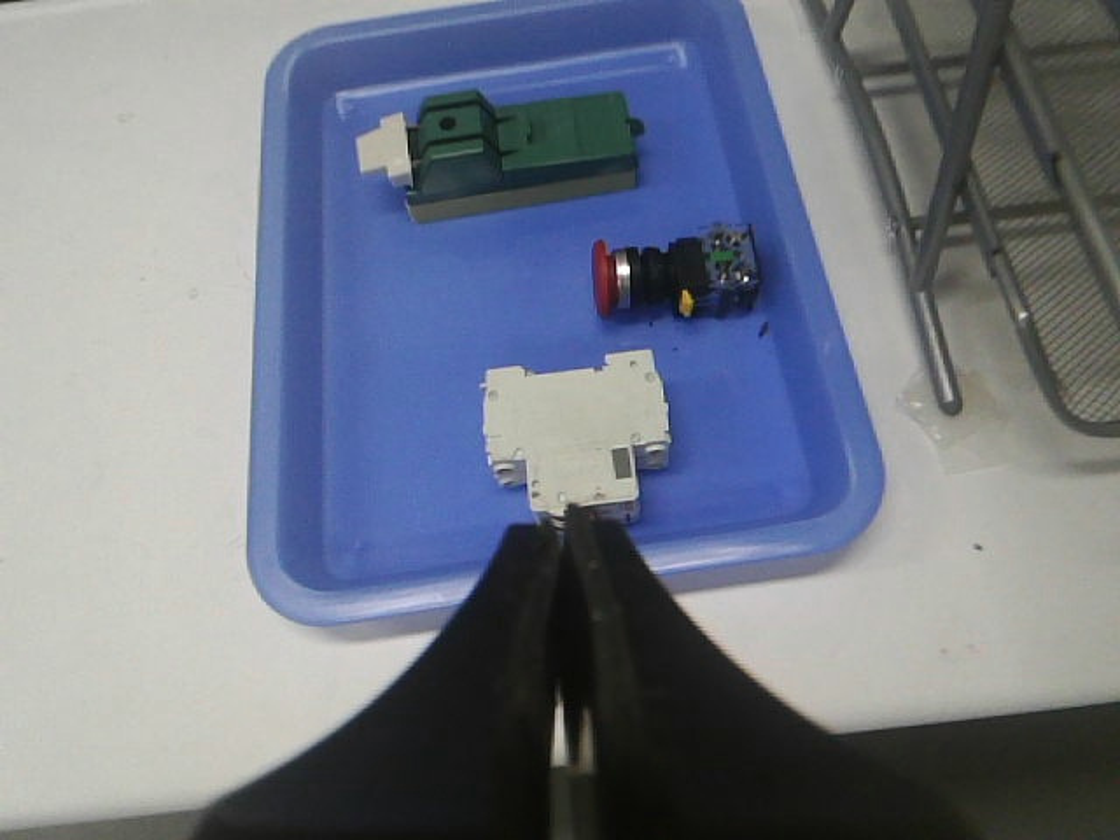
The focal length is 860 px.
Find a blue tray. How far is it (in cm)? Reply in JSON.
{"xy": [387, 314], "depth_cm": 43.3}
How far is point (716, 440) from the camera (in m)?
0.39
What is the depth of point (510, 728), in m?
0.07
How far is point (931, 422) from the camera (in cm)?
38.6
